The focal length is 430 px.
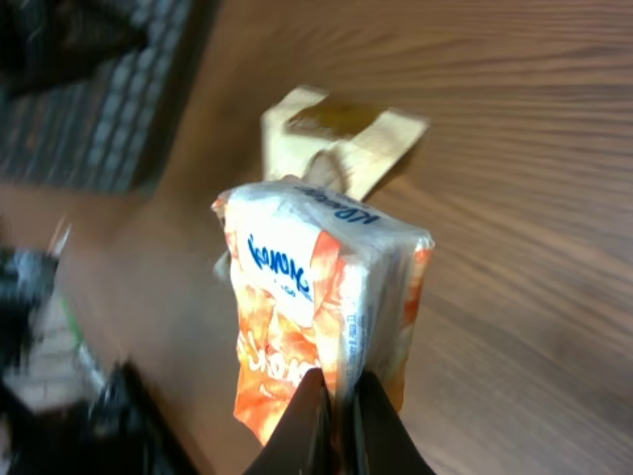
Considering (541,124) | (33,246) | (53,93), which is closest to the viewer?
(541,124)

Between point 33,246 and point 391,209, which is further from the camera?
point 33,246

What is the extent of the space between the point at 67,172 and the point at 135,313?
0.211m

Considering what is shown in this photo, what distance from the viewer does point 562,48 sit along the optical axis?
0.902 ft

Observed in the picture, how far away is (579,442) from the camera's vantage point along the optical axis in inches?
9.11

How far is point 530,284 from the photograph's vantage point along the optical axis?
265mm

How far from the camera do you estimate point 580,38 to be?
26.8cm

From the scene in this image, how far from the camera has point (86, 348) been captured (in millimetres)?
726

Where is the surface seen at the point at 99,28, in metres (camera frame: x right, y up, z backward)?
(-0.148, 0.143, -0.301)

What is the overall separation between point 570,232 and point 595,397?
97mm

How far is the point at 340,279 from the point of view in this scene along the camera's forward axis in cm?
8.4

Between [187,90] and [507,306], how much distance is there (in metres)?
0.539

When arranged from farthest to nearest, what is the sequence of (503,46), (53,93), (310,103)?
(53,93) → (310,103) → (503,46)

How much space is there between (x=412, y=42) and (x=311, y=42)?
134 mm

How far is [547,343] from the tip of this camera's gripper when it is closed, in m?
0.209

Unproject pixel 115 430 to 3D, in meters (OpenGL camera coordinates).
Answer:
(-0.219, -0.211, -0.482)

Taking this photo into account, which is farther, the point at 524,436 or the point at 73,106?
the point at 73,106

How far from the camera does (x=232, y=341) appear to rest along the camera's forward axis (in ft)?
1.519

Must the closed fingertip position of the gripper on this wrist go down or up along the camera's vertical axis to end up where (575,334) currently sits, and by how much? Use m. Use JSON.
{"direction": "down", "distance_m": 0.023}

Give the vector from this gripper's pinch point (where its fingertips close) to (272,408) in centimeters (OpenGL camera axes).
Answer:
(-1.9, -1.3, -2.6)

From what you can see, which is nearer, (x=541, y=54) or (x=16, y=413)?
(x=541, y=54)

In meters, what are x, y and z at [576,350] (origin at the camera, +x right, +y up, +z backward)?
(0.154, -0.067, -0.240)

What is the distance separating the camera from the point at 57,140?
0.544 metres

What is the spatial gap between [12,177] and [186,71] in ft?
0.841

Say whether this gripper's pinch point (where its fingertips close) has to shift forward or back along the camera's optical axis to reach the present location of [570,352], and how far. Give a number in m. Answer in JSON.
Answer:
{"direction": "forward", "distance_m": 0.148}

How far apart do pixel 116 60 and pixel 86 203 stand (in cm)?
39.0

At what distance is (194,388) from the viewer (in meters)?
0.498
